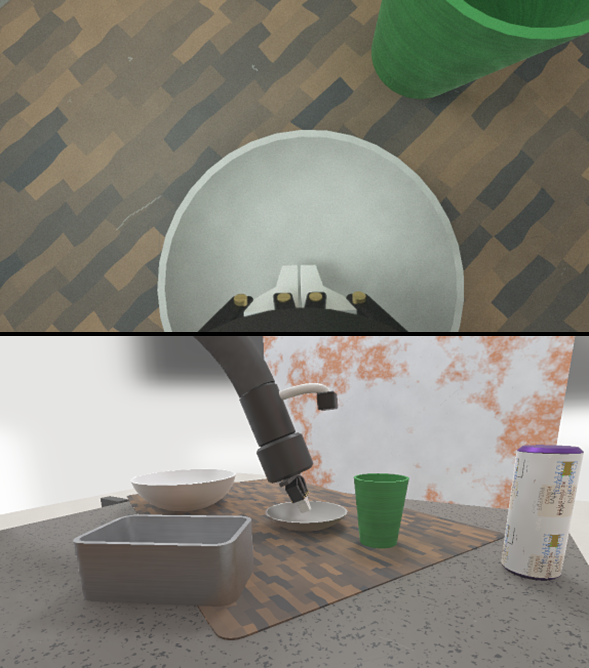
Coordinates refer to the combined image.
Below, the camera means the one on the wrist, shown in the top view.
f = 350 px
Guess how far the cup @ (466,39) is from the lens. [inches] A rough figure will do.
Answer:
about 4 in
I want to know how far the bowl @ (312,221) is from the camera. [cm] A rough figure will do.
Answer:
about 17 cm
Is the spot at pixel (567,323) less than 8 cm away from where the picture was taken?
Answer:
no
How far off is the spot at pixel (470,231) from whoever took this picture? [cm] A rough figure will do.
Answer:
about 17 cm
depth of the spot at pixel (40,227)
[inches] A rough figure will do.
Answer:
about 7 in
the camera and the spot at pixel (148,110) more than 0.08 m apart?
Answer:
yes
